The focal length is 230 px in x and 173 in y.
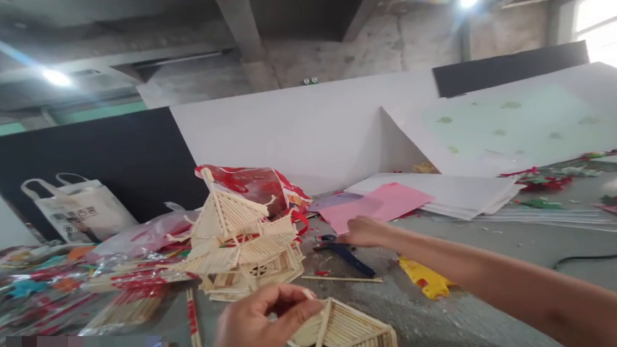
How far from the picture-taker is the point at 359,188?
0.88 m

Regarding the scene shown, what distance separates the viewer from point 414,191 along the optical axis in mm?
658

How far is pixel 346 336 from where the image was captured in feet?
0.82

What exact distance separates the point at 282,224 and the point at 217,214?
13.9cm

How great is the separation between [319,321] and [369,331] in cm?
6.8

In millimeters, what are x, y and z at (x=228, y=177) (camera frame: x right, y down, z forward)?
(-236, 20, 701)

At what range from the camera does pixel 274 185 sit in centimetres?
73.0

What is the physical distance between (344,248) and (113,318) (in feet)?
1.40

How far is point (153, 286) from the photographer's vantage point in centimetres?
45.5

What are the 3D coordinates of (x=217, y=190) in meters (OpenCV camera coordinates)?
(-0.156, 0.041, 0.404)

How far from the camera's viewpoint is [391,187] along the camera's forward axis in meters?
0.73

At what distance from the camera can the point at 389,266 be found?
1.238 ft

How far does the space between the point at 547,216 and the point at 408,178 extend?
41.9 centimetres

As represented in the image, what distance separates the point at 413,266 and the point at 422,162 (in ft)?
2.49

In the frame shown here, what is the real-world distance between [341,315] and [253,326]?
171 mm

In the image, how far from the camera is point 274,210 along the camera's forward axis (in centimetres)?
74.9

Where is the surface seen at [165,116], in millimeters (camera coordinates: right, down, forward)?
(-530, -276, 939)

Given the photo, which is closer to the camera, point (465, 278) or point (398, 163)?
point (465, 278)

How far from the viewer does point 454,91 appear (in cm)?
102.9
